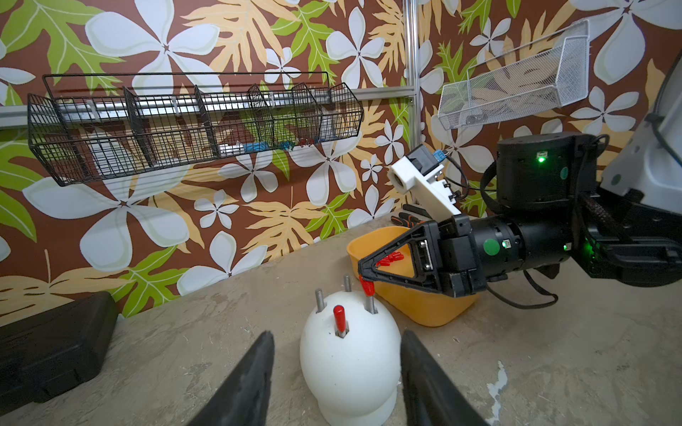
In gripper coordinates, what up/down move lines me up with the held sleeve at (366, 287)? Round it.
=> Down 0.10 m.
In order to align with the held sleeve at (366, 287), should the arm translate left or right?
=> Right.
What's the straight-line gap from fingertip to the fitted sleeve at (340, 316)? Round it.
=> Approx. 0.14 m.
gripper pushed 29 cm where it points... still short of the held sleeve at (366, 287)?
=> No.
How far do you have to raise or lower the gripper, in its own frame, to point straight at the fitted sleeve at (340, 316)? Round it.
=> Down 0.10 m.
